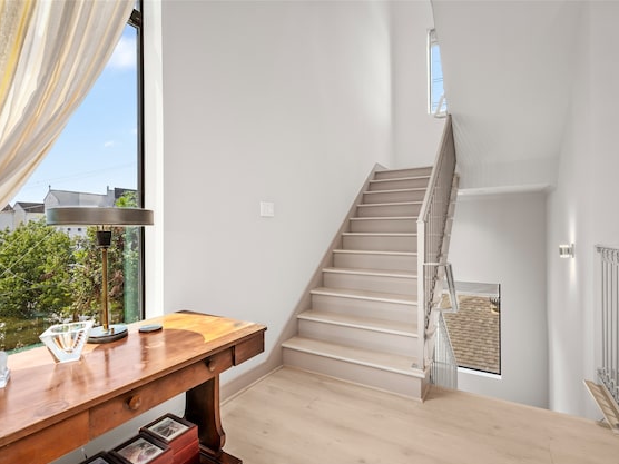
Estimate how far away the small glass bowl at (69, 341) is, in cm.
126.4
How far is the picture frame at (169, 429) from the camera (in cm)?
156.8
